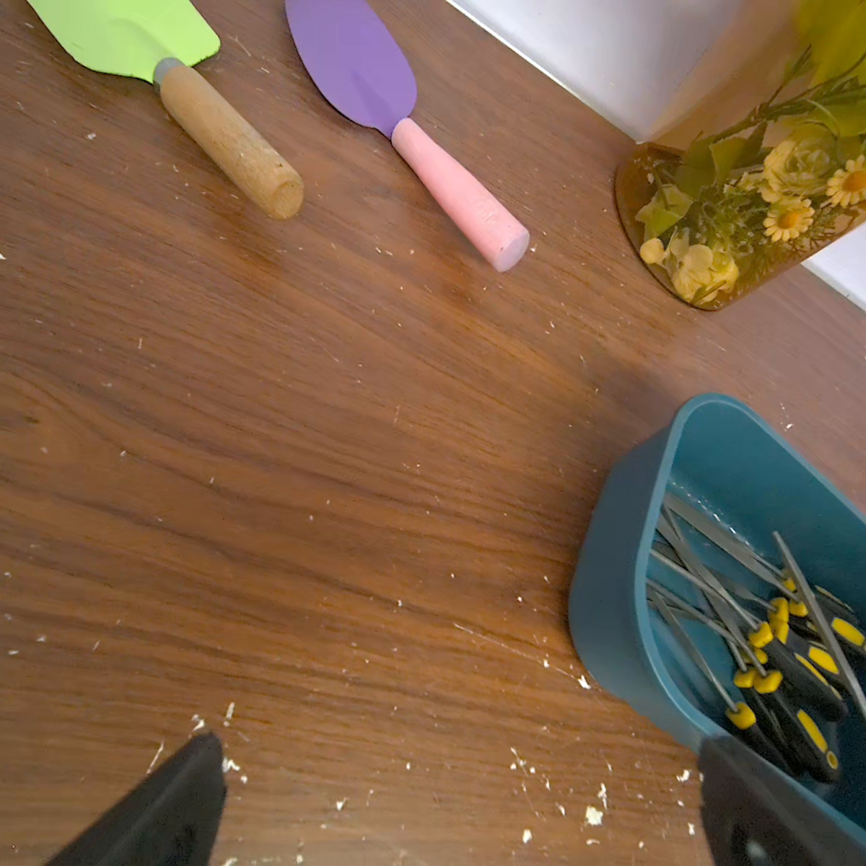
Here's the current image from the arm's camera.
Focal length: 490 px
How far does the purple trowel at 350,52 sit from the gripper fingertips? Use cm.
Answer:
35.6 centimetres
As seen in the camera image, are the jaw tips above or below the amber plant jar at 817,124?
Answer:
Below
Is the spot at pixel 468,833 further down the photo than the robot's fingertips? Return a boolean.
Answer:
True
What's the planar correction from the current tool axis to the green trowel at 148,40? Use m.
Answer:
Left 0.152 metres and up 0.157 metres
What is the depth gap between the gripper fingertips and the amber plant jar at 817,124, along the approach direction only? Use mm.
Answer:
267 millimetres
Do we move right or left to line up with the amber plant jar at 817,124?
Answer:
Right
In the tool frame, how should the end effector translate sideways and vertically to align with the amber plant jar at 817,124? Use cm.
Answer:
Right 20.5 centimetres and up 12.8 centimetres
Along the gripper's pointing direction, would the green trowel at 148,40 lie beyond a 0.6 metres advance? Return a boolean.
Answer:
False
